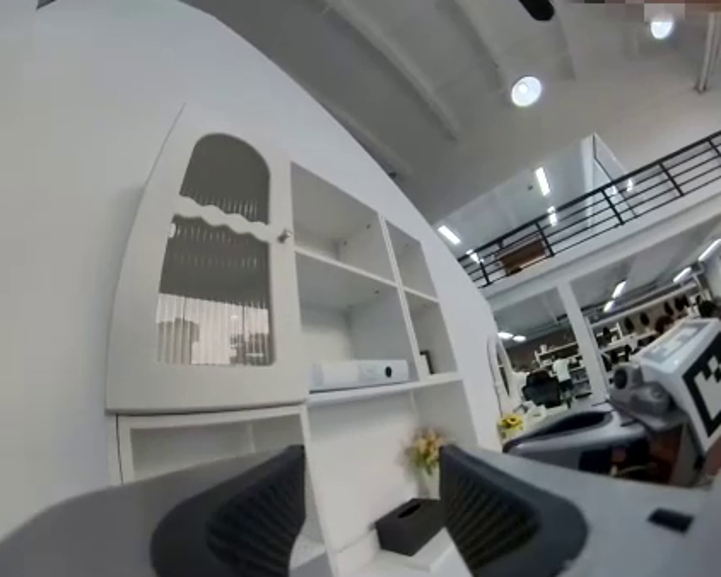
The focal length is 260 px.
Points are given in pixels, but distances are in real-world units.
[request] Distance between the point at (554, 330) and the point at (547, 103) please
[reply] 5286 millimeters
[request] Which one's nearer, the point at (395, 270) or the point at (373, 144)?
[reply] The point at (395, 270)
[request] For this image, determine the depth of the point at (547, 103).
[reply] 3727 millimeters
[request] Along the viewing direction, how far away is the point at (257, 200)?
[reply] 529 millimeters
